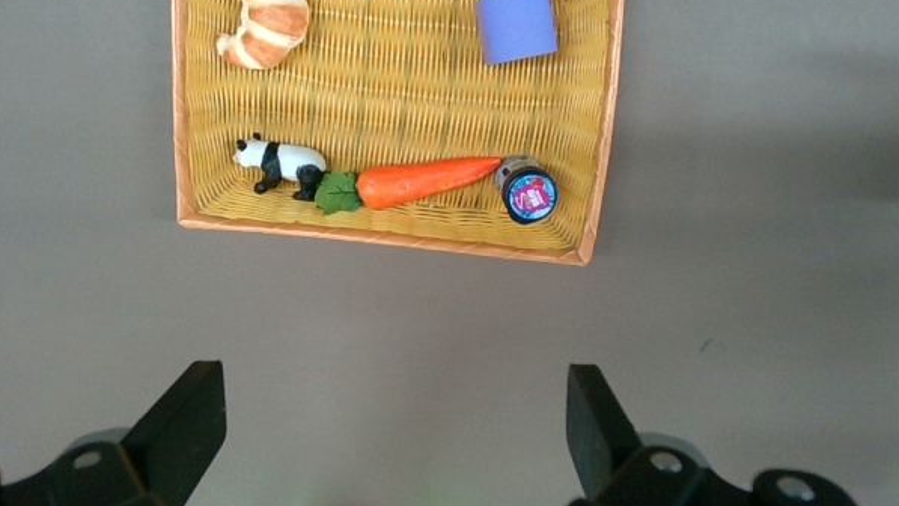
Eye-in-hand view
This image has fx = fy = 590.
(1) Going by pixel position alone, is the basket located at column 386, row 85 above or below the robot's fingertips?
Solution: above
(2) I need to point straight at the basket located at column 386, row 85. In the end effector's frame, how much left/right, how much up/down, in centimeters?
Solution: left 3.6 centimeters, up 11.8 centimeters
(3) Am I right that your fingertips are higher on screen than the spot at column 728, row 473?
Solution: yes
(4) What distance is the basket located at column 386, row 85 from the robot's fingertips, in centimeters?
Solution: ~44.6 centimeters
